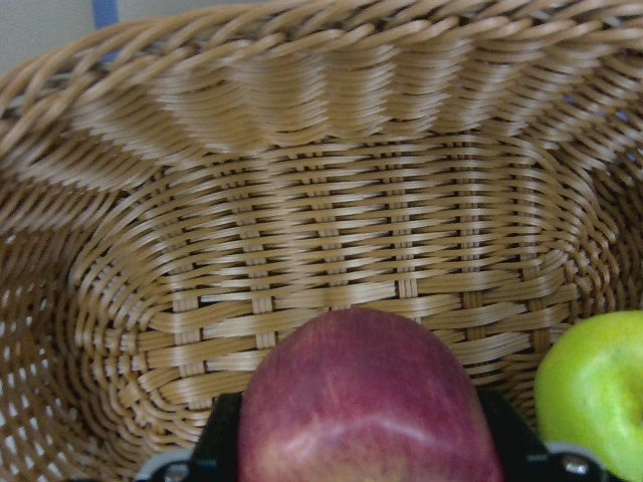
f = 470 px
Of the point at (382, 394) and the point at (169, 317), the camera is farther from the point at (169, 317).
From the viewpoint of this photo, the point at (204, 243) is 200 millimetres away.
The straight-line distance between the point at (169, 317) and the point at (204, 243) is 36 millimetres.
Relative to the point at (125, 56), the point at (59, 247) is further back by 57 millimetres.
From where the picture was taken, the point at (57, 20) is about 191 millimetres away.
